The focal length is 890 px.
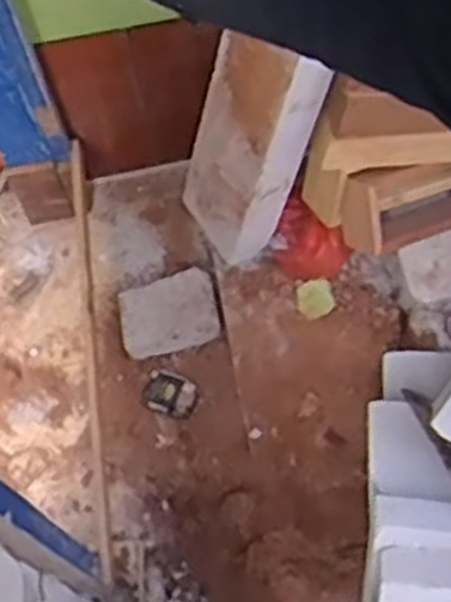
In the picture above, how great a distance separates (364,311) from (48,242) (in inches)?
29.57

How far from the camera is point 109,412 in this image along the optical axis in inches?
74.65

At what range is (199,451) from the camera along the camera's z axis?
1872mm

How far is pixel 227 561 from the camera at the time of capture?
1.68 meters

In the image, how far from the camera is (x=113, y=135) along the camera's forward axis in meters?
2.01

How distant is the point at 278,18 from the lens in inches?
12.73

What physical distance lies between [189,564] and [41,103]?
93.8 centimetres

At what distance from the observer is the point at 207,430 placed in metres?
1.88

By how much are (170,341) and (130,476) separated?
0.28m

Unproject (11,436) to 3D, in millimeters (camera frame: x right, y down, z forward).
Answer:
(-434, 268, 1915)

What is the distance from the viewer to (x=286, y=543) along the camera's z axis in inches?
62.83

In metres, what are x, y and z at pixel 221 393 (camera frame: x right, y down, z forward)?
(-0.005, 0.186, 1.893)

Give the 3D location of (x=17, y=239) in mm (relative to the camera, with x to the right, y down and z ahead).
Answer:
(-484, -147, 2116)

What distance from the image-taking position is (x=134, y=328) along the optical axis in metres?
1.90

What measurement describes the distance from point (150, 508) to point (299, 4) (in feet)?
5.33

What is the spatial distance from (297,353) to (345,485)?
27.8cm

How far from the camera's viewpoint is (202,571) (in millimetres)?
1790

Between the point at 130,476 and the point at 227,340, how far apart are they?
331mm
